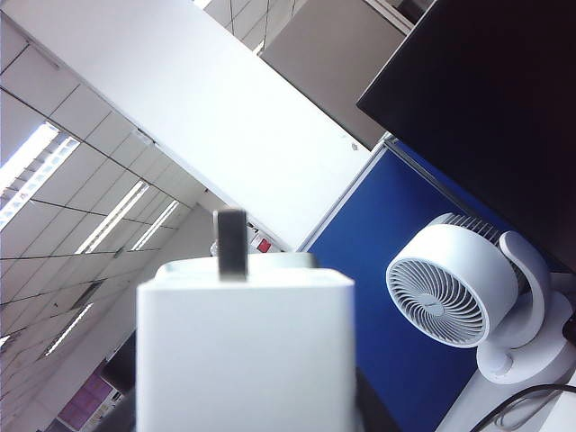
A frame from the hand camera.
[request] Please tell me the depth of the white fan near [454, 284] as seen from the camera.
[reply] About 0.61 m
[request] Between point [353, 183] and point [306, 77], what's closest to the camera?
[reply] Point [353, 183]
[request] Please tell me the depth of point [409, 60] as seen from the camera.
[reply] About 0.35 m
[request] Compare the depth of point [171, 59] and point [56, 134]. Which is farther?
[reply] Point [56, 134]
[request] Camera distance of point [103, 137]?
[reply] About 2.44 m
